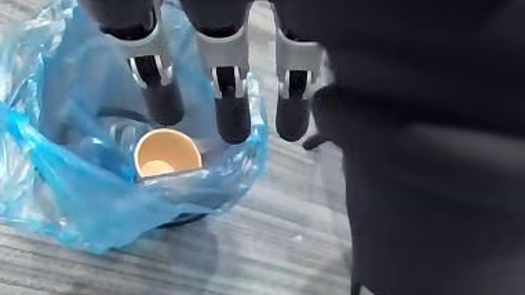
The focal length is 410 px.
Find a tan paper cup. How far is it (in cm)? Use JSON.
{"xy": [166, 149], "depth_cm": 49.1}
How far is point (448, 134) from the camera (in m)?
0.05
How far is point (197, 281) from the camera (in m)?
0.57
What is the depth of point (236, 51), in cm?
14.4
